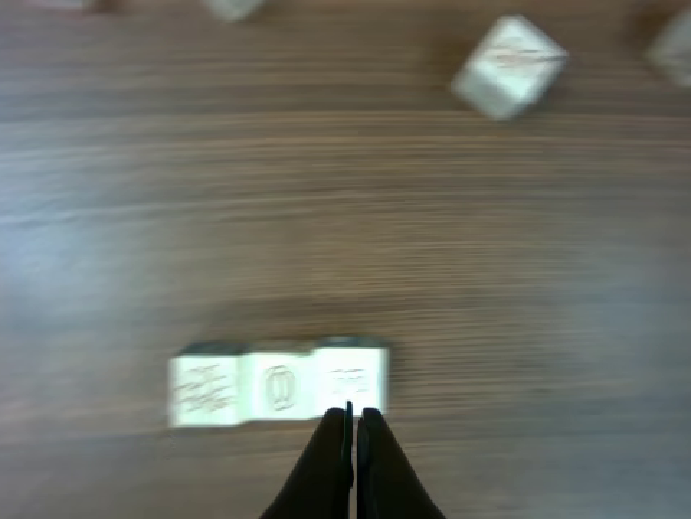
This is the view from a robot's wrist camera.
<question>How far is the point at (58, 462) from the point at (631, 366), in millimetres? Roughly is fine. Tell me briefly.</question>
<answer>Close to 295 mm.</answer>
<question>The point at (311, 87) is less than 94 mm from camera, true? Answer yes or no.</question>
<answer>No.</answer>
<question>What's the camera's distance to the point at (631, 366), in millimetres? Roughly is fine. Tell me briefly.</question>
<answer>Depth: 248 mm.</answer>
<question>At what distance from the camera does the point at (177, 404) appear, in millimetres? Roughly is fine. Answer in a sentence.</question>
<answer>It's 199 mm away.</answer>
